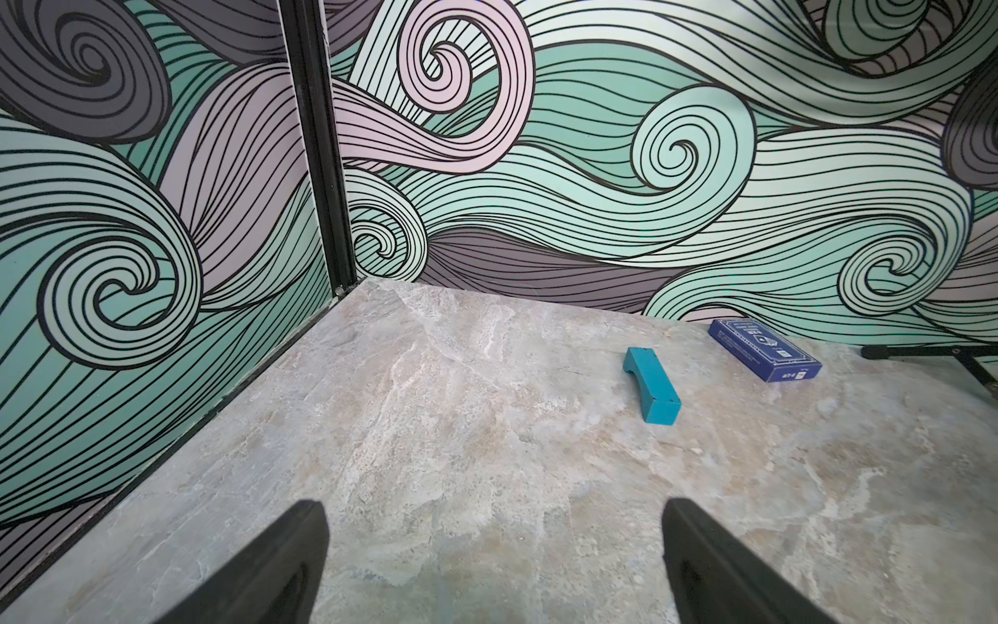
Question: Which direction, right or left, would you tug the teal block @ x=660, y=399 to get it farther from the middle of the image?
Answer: right

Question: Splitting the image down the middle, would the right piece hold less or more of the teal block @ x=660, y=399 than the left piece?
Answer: more

